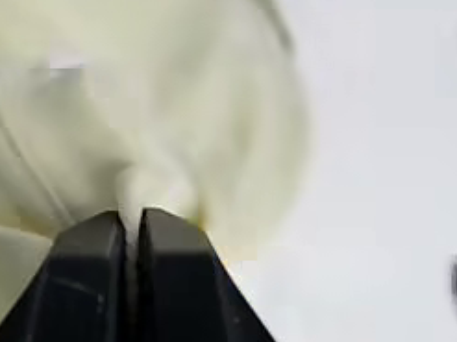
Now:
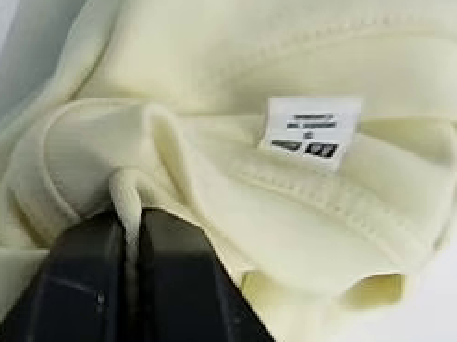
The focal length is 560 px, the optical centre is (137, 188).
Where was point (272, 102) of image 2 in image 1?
hidden
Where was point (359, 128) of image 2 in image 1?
hidden
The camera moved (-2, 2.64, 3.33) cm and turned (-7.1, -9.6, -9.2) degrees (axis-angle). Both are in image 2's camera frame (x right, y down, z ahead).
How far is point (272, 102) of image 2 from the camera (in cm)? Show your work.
In image 1: hidden, so can't triangulate
Depth by eye ≈ 12.8 cm
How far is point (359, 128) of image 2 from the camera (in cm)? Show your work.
In image 1: hidden, so can't triangulate
Depth by eye ≈ 13.6 cm
